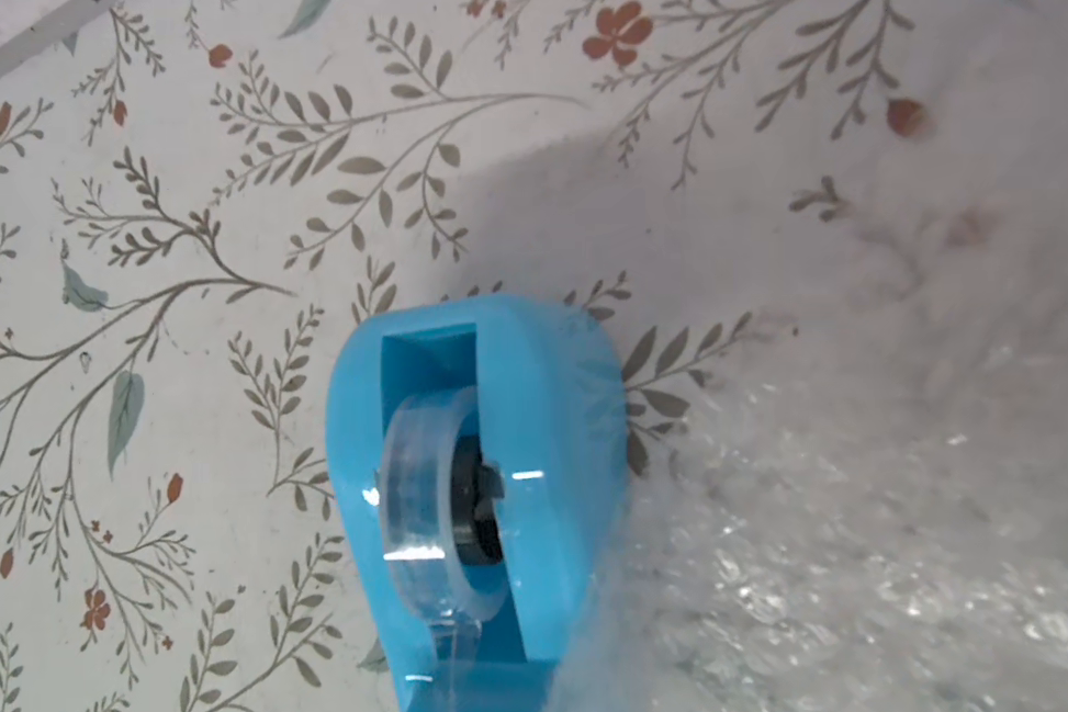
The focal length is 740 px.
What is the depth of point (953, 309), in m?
0.143
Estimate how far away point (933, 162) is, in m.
0.145
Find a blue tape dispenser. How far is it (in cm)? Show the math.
Position in the image: (473, 430)
Edge pixels: (357, 567), (611, 531)
Size in the image = √((611 - 357)² + (567 - 531)²) = 257 px
Actual size ≈ 5.4 cm
Depth = focal length × actual size / size in the image = 740 × 5.4 / 257 = 15.5 cm
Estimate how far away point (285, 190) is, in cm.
21.4
